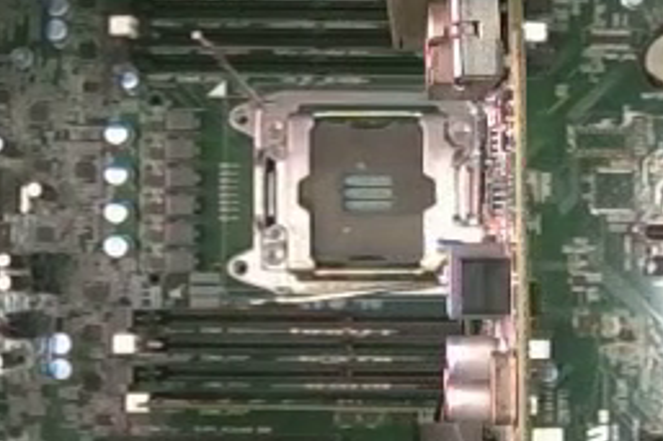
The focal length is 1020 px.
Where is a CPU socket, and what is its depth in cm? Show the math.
Pixel: (367, 174)
Opposite edges: (356, 91), (356, 290)
Size in pixels = 290 - 91 = 199 px
Actual size ≈ 7.4 cm
Distance = focal length · actual size / size in pixels = 1020 · 7.4 / 199 = 37.9 cm
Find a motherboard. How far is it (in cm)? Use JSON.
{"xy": [207, 333], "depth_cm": 37.8}
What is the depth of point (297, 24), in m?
0.38
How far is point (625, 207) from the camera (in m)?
0.38
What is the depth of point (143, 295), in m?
0.38
